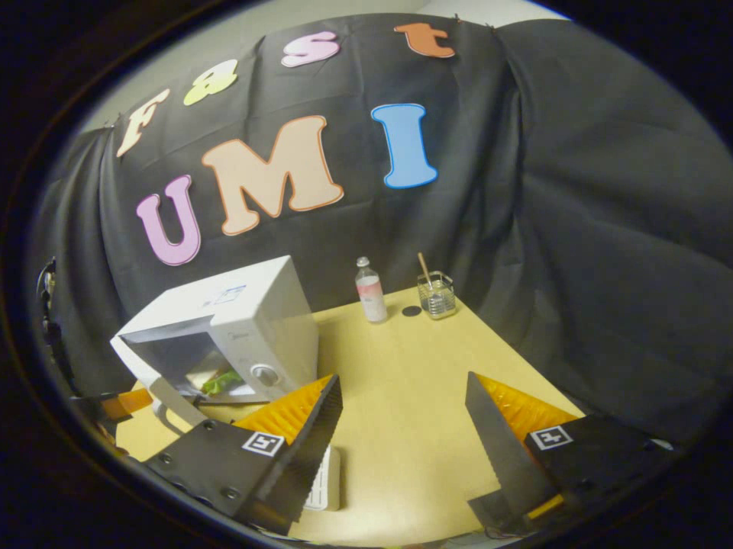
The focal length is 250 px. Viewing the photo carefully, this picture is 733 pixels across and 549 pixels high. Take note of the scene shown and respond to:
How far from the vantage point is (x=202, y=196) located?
0.574 metres

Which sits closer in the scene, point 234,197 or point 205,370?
point 205,370

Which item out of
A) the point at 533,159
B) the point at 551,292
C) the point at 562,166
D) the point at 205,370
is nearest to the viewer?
the point at 205,370

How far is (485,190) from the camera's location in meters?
0.684

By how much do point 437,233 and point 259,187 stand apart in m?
0.543

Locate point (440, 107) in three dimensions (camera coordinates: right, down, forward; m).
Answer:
(0.199, -0.576, 0.552)

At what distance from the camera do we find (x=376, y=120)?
55.5 centimetres

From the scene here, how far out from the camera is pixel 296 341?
17.05 inches

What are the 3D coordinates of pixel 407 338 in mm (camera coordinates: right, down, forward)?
(93, 169, 551)

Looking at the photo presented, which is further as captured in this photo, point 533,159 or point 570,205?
point 533,159

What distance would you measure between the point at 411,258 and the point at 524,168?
53.3 centimetres

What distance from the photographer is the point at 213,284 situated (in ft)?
1.586

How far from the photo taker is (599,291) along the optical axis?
1.536 ft

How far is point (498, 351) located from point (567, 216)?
0.510m

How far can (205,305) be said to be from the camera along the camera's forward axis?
0.362 m

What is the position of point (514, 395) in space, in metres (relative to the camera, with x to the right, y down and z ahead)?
(0.073, 0.070, 0.094)

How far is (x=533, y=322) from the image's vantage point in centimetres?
79.9

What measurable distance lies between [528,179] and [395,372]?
773mm

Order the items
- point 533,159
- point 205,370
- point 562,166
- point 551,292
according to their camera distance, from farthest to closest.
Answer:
point 551,292
point 533,159
point 562,166
point 205,370

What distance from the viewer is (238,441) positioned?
0.060m

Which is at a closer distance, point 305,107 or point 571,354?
point 305,107

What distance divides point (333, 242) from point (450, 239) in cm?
35.8

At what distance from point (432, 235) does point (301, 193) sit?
40.7 cm
